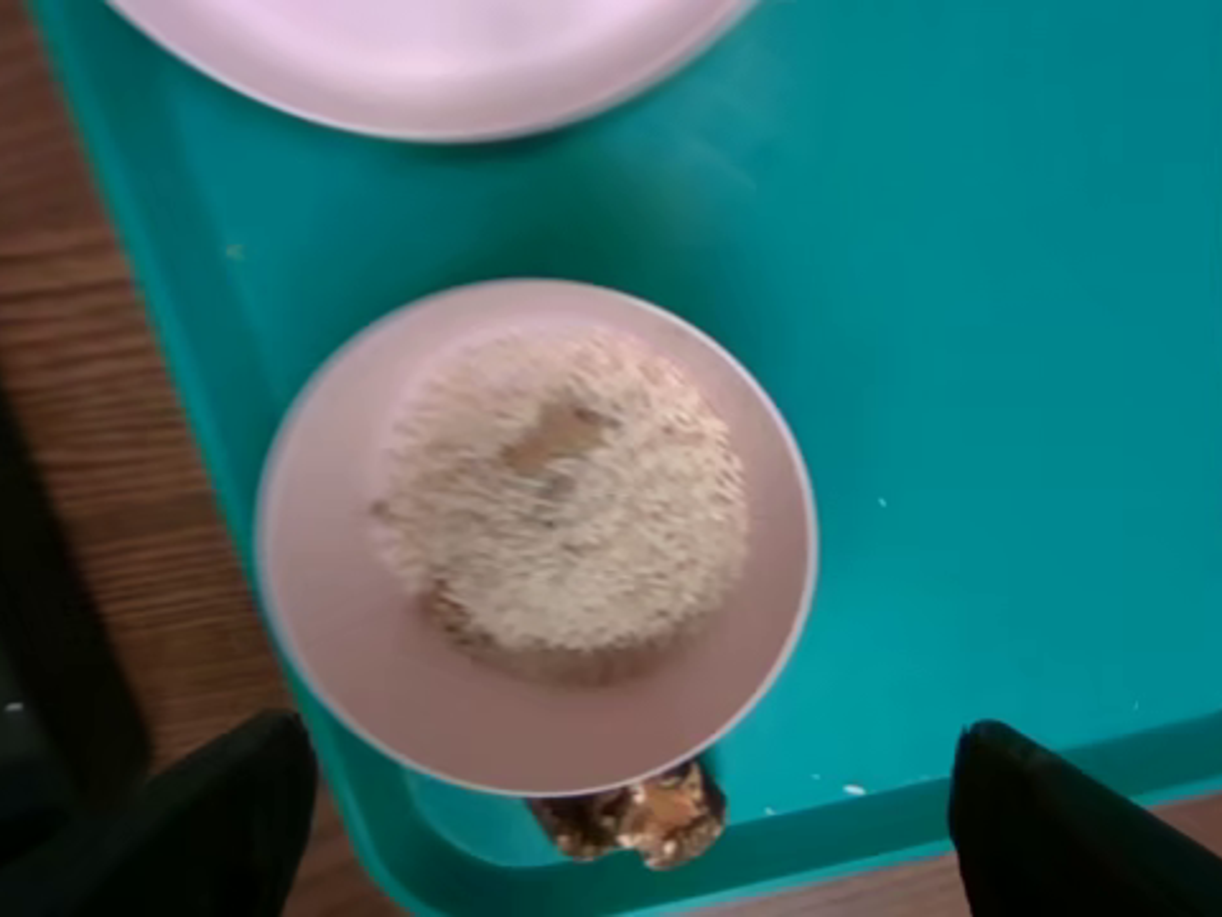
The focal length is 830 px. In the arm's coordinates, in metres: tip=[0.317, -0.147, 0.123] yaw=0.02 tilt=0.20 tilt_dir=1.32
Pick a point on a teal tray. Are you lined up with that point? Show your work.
Teal tray: pixel (920, 192)
Spot straight below the gripper: (609, 478)
Offset right in the picture: about 0.077 m
Offset up in the picture: about 0.068 m
Picture right, in the arm's axes = (cos(yaw), sin(yaw)) = (cos(0.02), sin(0.02)) = (1.000, 0.020)
Picture up, in the arm's axes = (-sin(yaw), cos(yaw)) = (-0.020, 1.000)
Move = offset right * picture right + offset up * picture up = 0.077 * (1.000, 0.020) + 0.068 * (-0.020, 1.000) = (0.076, 0.070) m
New position = tip + move = (0.317, -0.147) + (0.076, 0.070) = (0.393, -0.077) m
Length of the move = sqrt(0.076^2 + 0.070^2) = 0.103 m
Lined up (within 0.02 m)? 0.103 >= 0.02, so no
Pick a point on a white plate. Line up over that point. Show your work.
White plate: pixel (393, 67)
Spot straight below the gripper: (609, 478)
Offset right in the picture: about -0.049 m
Offset up in the picture: about 0.094 m
Picture right, in the arm's axes = (cos(yaw), sin(yaw)) = (cos(0.02), sin(0.02)) = (1.000, 0.020)
Picture up, in the arm's axes = (-sin(yaw), cos(yaw)) = (-0.020, 1.000)
Move = offset right * picture right + offset up * picture up = -0.049 * (1.000, 0.020) + 0.094 * (-0.020, 1.000) = (-0.051, 0.093) m
New position = tip + move = (0.317, -0.147) + (-0.051, 0.093) = (0.266, -0.054) m
Length of the move = sqrt((-0.051)^2 + 0.093^2) = 0.106 m
Lined up before the move (within 0.02 m)? 0.106 >= 0.02, so no
